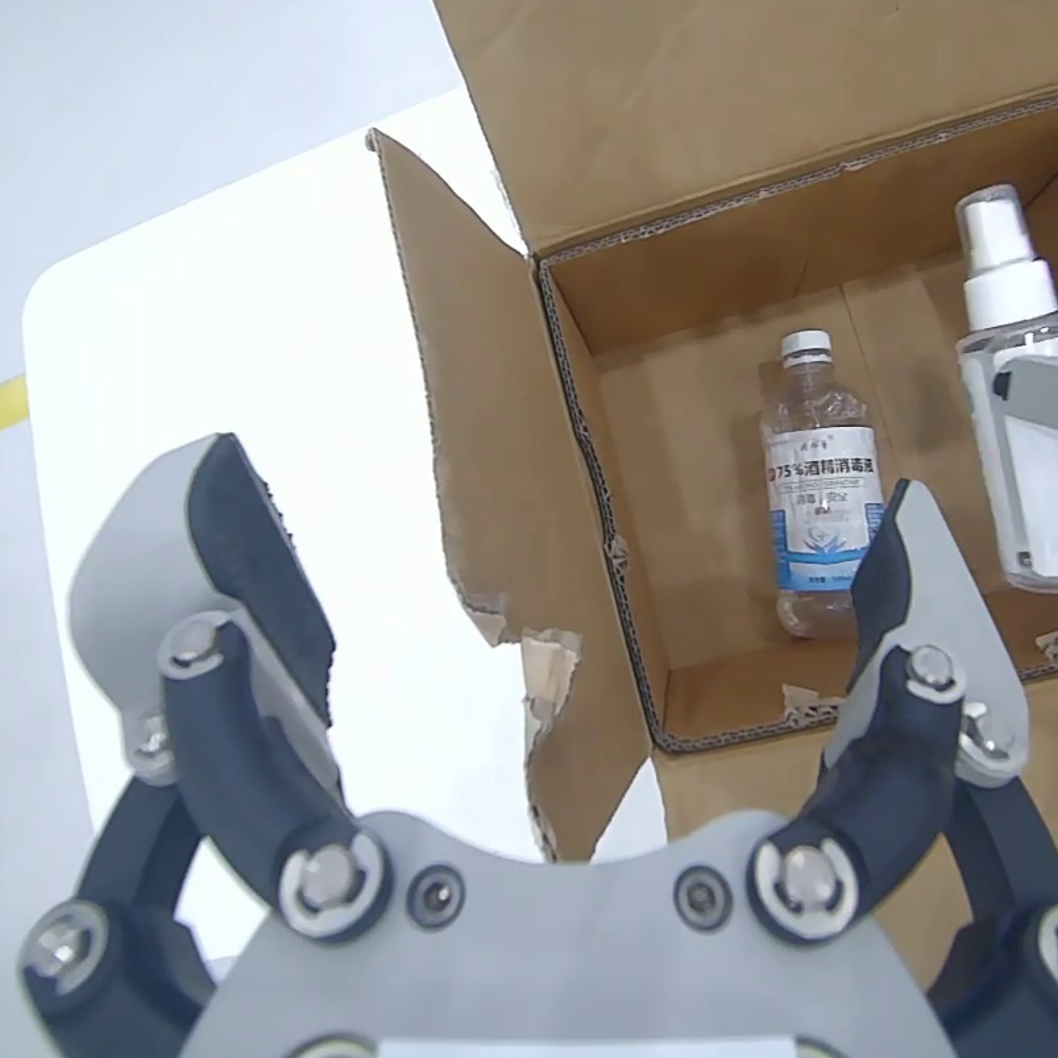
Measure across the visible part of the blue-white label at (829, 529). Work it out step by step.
Real size ≈ 8.9 cm
Edge pixels: (819, 430), (835, 589)
Size in the image = sqrt((835 - 819)^2 + (589 - 430)^2) = 160 px
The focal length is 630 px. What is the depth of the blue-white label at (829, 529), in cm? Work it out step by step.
Depth = focal length * real size / size in the image = 630 * 8.9 / 160 = 35.0 cm
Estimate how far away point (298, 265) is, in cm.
50.5
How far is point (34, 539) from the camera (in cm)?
121.3
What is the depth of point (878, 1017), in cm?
5.1
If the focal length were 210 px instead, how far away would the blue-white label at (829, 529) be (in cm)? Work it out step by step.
Depth = focal length * real size / size in the image = 210 * 8.9 / 160 = 11.7 cm
